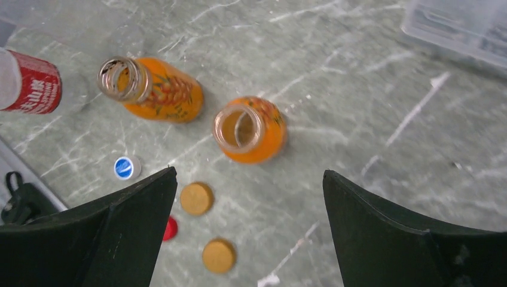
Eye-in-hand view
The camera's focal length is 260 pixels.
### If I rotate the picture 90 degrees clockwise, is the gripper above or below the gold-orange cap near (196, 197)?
Below.

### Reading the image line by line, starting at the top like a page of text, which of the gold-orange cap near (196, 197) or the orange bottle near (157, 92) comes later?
The gold-orange cap.

